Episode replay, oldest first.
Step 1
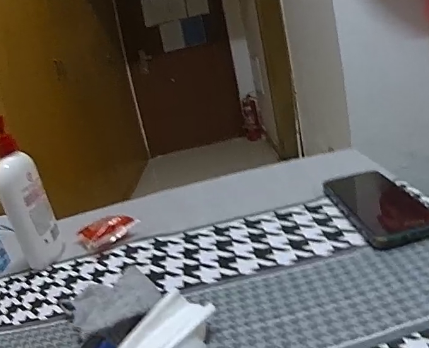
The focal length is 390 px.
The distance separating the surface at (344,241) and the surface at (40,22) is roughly 201.0 cm.
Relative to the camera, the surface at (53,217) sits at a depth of 48.9 cm.
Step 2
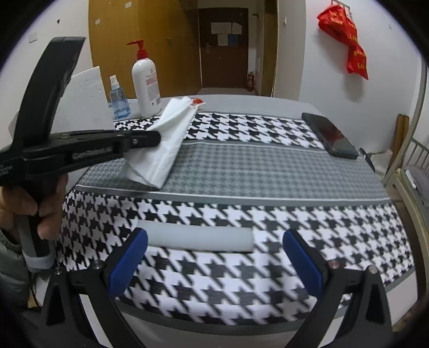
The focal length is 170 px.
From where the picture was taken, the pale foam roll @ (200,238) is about 13.8 cm away.
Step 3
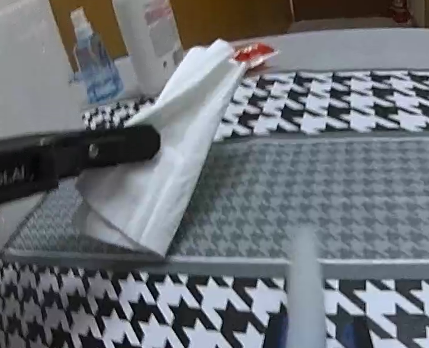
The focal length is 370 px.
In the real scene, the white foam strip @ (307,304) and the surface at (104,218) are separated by 10.7 cm, point to point.
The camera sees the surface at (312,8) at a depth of 344.8 cm.
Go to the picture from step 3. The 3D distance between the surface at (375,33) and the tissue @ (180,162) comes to 35.5 cm.
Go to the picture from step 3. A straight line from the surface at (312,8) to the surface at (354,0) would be 44.2 cm long.
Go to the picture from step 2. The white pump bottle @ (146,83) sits 29.3 cm from the camera.
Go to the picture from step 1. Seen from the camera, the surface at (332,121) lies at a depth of 154.7 cm.
